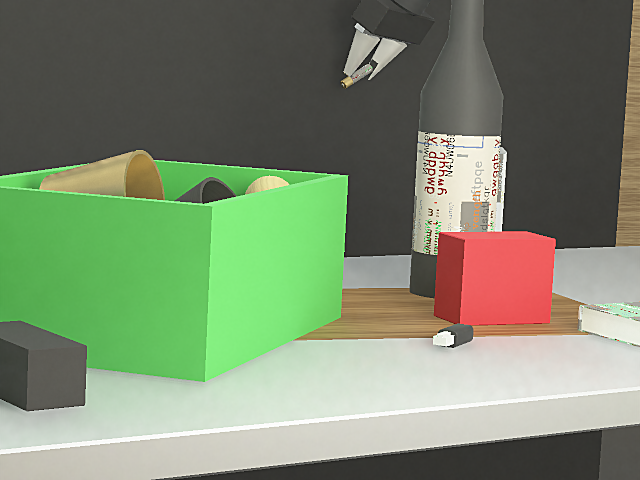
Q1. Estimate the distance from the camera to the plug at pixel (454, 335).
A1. Estimated at 1.35 m.

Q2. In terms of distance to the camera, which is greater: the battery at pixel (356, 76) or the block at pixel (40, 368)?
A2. The battery is further.

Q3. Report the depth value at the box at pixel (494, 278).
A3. Approximately 1.46 m.

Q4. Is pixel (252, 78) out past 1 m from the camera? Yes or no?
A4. Yes

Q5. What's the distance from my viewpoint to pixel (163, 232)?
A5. That's 1.18 m.

